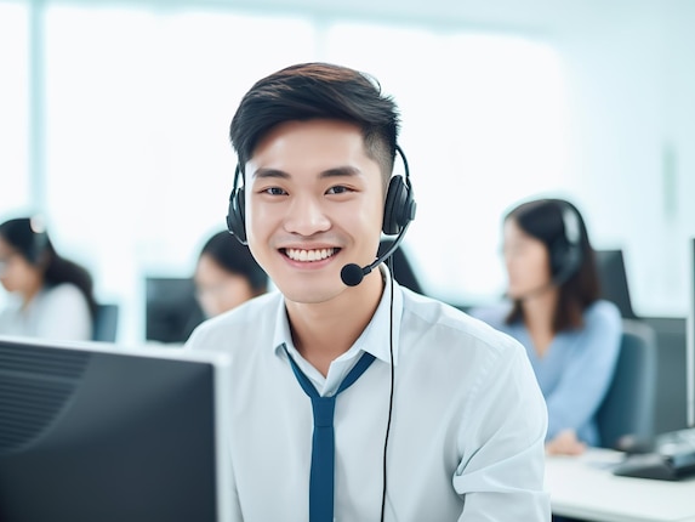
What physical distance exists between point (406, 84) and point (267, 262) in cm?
417

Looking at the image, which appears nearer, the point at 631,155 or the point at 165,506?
the point at 165,506

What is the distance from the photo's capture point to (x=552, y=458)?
2.07m

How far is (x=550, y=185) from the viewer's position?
562 cm

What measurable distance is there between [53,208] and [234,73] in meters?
1.34

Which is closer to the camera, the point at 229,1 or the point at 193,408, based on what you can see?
the point at 193,408

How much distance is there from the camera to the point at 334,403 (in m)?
1.21

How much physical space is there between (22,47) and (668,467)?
423 centimetres

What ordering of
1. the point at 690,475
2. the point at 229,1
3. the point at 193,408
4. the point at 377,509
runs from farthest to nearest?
1. the point at 229,1
2. the point at 690,475
3. the point at 377,509
4. the point at 193,408

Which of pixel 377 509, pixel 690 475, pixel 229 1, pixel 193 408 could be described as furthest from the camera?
pixel 229 1

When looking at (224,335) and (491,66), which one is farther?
(491,66)

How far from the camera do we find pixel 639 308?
522 centimetres

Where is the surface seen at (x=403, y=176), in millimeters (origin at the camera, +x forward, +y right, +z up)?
(1290, 90, 136)

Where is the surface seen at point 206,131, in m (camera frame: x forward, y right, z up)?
(4.82, -0.85, 0.78)

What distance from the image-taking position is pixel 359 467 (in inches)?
47.3

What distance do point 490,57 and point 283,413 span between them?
15.1ft

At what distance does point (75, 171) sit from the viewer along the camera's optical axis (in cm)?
472

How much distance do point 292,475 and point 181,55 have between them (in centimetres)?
398

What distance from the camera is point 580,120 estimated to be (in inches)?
219

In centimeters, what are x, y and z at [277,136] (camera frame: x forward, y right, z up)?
(118, -10, 18)

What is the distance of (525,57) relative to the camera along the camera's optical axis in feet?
18.1

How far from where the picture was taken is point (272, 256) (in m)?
1.22

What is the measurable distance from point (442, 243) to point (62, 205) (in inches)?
94.7
